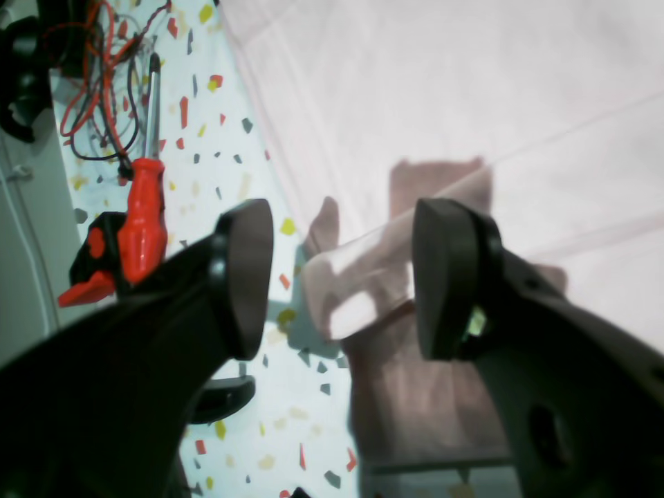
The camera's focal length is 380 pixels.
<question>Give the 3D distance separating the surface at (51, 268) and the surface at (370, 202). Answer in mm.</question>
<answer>331 mm</answer>
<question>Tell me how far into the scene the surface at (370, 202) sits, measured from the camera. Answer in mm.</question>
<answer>175 mm</answer>
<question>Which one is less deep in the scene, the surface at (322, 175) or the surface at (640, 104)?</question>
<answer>the surface at (640, 104)</answer>
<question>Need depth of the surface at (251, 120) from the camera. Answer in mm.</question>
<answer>221 mm</answer>
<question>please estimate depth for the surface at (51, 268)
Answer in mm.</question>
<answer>357 mm</answer>
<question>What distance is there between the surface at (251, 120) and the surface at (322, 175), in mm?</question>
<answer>64 mm</answer>
